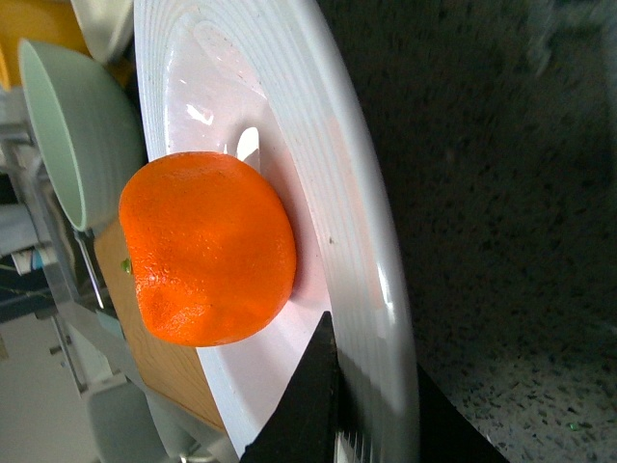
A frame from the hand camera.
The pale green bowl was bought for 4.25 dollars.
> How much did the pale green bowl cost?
The pale green bowl cost 4.25 dollars.
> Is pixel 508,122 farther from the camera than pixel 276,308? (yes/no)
No
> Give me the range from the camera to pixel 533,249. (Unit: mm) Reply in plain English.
About 100mm.
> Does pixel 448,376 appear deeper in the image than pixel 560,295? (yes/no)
Yes
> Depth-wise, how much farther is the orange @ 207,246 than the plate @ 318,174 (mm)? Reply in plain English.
56mm farther.
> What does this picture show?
A close, tilted view of a round orange object on a white dish, with a dark speckled surface on one side and a blurry room on the other.
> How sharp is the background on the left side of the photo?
Blurry and out of focus
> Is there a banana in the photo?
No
